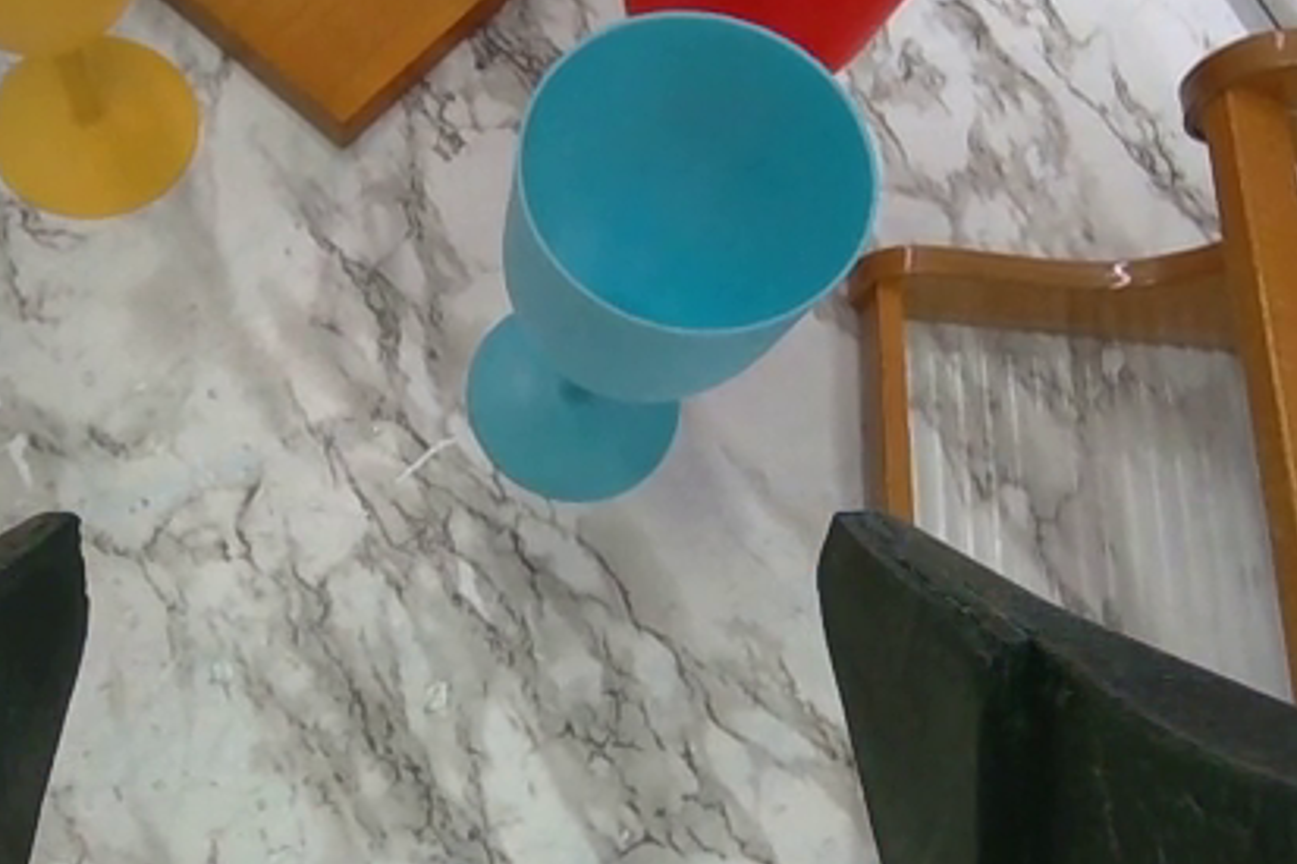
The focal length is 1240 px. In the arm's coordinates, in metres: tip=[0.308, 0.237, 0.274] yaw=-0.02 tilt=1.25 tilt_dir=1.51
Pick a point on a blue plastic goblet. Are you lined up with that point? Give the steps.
Blue plastic goblet: pixel (698, 174)
Spot straight below the gripper: (372, 737)
Gap right in the picture ≈ 0.077 m
Gap up in the picture ≈ 0.134 m
Picture right, in the arm's axes = (cos(yaw), sin(yaw)) = (cos(-0.02), sin(-0.02)) = (1.000, -0.020)
Picture up, in the arm's axes = (-sin(yaw), cos(yaw)) = (0.020, 1.000)
Move = gap right × picture right + gap up × picture up = 0.077 × (1.000, -0.020) + 0.134 × (0.020, 1.000) = (0.080, 0.132) m
New position = tip + move = (0.308, 0.237) + (0.080, 0.132) = (0.388, 0.369) m
Distance to move = √(0.080² + 0.132²) = 0.154 m
Lined up (within 0.02 m)? 0.154 ≥ 0.02, so no
